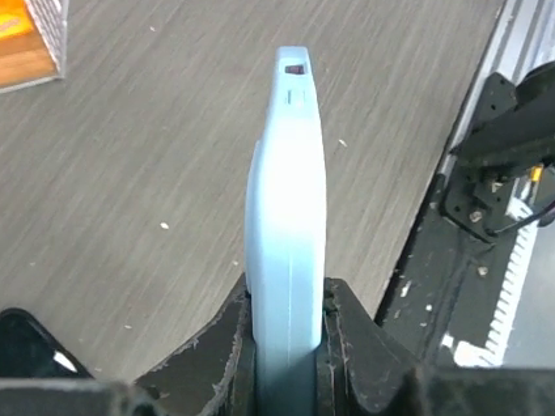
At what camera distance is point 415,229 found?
1.750 feet

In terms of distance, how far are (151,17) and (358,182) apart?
232 mm

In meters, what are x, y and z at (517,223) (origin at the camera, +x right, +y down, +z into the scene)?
(0.245, 0.015, 0.562)

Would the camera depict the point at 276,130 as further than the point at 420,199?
No

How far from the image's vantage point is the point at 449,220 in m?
0.545

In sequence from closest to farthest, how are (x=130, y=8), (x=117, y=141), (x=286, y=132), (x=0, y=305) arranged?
(x=286, y=132)
(x=0, y=305)
(x=117, y=141)
(x=130, y=8)

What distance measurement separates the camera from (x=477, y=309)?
1.726 feet

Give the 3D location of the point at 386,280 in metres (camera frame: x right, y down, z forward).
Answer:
(0.099, 0.065, 0.502)

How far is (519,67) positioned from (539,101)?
505 mm

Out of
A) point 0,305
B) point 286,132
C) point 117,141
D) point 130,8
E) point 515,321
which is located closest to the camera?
point 286,132

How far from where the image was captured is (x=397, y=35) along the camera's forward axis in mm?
597

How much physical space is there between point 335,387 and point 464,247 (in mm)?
500

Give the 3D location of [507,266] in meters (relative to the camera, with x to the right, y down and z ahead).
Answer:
(0.232, 0.059, 0.556)

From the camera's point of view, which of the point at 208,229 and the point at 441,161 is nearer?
the point at 208,229

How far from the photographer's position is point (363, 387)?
7.3 cm

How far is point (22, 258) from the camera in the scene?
15.63 inches

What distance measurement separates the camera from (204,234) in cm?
45.1

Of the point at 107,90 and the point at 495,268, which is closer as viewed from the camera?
the point at 107,90

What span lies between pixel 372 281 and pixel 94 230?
23.5 centimetres

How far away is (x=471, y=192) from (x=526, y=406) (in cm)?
55.4

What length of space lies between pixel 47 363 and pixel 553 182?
0.528m

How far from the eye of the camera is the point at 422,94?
0.584 meters

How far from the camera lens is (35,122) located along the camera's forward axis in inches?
16.87
